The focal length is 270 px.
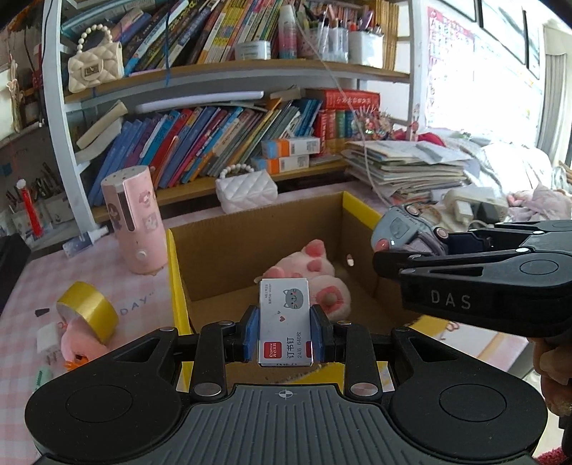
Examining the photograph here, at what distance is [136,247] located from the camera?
376 mm

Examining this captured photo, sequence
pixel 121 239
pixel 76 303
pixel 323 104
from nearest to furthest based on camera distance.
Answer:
pixel 76 303
pixel 121 239
pixel 323 104

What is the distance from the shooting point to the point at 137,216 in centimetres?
35.4

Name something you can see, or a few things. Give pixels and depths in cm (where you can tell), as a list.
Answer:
- pink plush (318, 280): 29.1 cm
- yellow cardboard box (177, 283)
- staple box (284, 322): 14.3 cm

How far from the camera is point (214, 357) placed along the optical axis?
0.074 m

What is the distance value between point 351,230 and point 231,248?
0.164 m

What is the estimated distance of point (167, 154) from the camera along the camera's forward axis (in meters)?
0.567

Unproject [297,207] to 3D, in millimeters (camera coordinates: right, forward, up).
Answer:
(14, 344, 51)

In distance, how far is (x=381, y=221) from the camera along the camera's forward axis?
0.187 meters

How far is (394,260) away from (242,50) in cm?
56.7

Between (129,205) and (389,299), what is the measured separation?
0.381m

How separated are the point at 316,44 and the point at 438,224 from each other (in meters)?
0.502

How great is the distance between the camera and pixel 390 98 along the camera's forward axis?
0.885m

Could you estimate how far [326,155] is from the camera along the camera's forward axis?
76.5 cm

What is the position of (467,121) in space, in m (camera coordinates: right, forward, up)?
(1.131, 1.256, 0.789)

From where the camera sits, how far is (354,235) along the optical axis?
1.183 feet

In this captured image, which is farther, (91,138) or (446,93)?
(446,93)

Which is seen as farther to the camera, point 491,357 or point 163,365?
point 491,357
